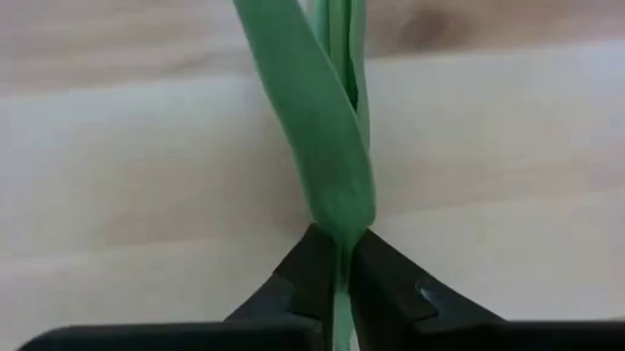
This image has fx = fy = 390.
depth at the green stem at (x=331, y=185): 103 millimeters
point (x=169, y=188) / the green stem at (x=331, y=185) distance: 45 millimeters
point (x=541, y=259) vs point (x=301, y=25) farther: point (x=541, y=259)
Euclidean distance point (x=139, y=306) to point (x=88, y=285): 16 millimeters
